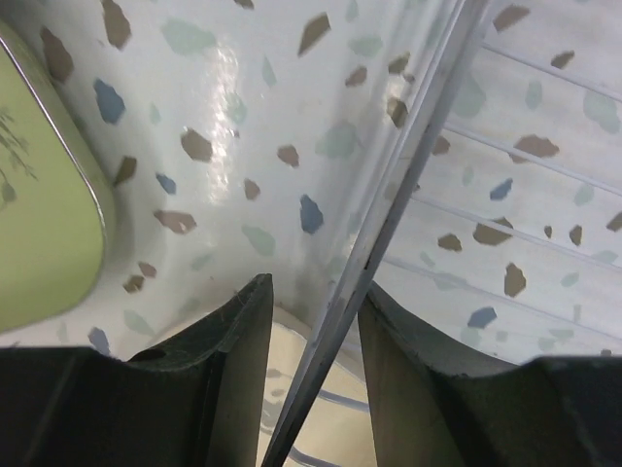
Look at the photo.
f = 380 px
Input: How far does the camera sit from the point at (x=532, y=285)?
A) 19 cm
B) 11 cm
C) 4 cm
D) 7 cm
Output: A
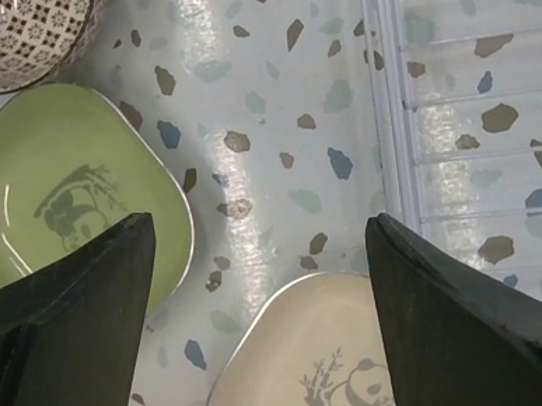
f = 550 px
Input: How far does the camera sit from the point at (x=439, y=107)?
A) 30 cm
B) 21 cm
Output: A
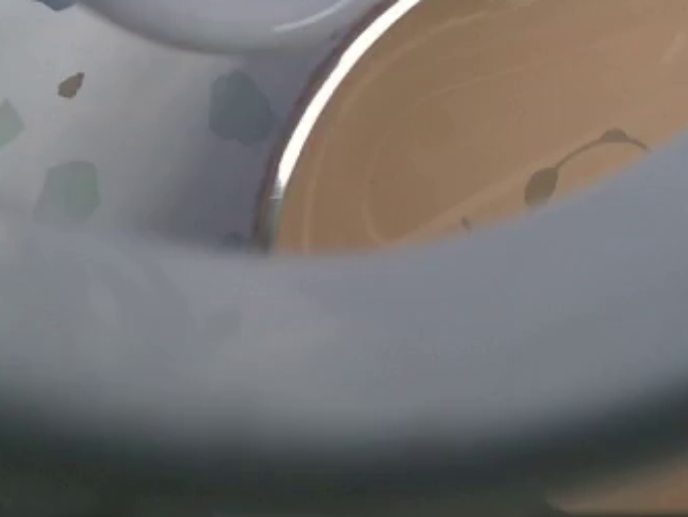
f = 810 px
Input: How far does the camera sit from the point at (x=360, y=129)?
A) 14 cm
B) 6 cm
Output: A
